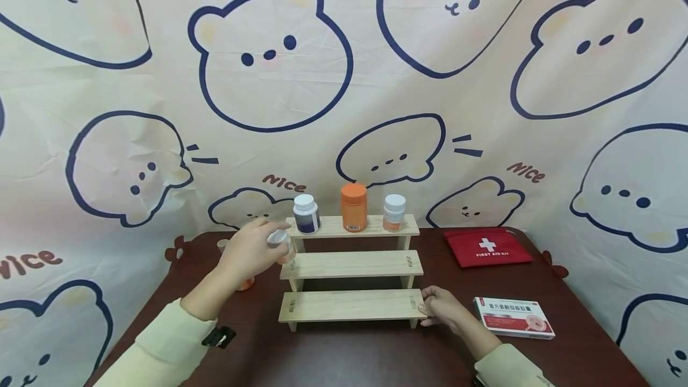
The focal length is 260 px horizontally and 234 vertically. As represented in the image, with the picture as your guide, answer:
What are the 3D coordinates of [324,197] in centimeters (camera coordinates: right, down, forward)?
(-6.9, 0.9, 67.4)

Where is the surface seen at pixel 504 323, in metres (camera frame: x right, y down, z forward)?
(0.310, 0.290, 0.516)

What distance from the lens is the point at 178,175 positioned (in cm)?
62.6

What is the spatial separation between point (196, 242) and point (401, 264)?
2.027ft

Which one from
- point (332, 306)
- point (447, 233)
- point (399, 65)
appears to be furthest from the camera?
point (447, 233)

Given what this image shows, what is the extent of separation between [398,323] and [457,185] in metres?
0.395

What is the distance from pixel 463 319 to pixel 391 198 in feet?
0.867

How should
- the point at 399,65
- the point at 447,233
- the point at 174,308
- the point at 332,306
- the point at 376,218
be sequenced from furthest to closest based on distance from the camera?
the point at 447,233 > the point at 376,218 > the point at 332,306 > the point at 399,65 > the point at 174,308

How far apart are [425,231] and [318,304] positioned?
0.446 metres

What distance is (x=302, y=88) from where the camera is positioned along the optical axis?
0.484m

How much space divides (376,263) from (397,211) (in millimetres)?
131

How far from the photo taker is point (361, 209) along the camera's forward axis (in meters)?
0.516

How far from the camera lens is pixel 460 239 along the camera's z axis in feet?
2.342

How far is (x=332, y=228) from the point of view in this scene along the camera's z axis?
0.564 metres

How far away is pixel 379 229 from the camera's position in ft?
1.817

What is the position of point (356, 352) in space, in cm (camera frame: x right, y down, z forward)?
(1.3, 34.3, 49.8)

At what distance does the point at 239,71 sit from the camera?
0.461 meters

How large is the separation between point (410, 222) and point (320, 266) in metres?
0.222

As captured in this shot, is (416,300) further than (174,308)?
Yes

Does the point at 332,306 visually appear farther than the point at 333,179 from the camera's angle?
No

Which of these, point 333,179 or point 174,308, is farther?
point 333,179

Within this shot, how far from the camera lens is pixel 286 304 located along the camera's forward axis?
529 mm

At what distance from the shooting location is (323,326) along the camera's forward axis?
0.535m
